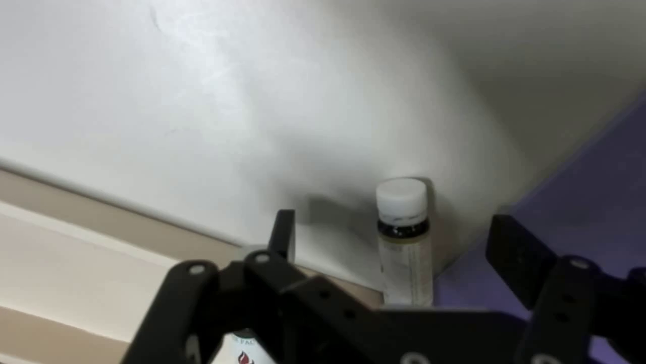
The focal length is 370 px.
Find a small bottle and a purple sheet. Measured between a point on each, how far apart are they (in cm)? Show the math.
Small bottle: pixel (402, 200), depth ≈ 15.8 cm
Purple sheet: pixel (582, 211), depth ≈ 17.7 cm
Offset across the image ≈ 9.0 cm
Depth offset = 17.7 - 15.8 = 1.9 cm
Distance = √(offset across the image² + depth offset²) = √(9.0² + 1.9²) = 9.2 cm
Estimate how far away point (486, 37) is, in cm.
14.9
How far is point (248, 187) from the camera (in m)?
0.178
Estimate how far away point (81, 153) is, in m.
0.174
